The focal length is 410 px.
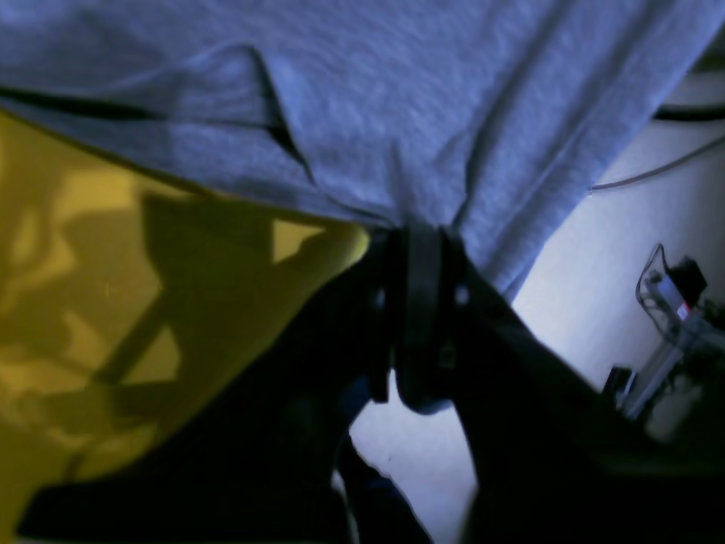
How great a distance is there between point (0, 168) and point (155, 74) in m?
0.05

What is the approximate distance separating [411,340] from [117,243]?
104 millimetres

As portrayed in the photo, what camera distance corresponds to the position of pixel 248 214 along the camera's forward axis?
142 millimetres

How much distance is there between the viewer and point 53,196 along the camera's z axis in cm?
13.3

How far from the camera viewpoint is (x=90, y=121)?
12.3cm

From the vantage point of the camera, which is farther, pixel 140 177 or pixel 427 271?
pixel 140 177

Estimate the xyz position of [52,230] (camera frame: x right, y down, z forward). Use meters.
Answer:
(-0.094, -0.013, 0.136)

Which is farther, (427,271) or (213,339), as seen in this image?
(213,339)

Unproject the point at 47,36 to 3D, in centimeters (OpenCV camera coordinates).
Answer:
(-8.2, -6.2, 11.7)

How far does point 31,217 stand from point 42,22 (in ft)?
0.18

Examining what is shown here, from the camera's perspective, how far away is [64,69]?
0.12m

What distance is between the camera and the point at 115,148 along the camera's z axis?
128mm

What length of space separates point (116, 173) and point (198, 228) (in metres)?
0.03

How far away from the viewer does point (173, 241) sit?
0.15 metres

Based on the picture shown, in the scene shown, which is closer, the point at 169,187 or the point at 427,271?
the point at 427,271

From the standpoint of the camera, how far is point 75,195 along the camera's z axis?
13.4 centimetres

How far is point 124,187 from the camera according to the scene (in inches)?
5.32

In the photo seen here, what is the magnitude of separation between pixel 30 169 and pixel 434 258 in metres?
0.12

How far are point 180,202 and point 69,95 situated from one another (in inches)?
1.50

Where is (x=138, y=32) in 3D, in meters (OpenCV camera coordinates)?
(-0.060, -0.065, 0.119)

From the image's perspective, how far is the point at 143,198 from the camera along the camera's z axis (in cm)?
13.8
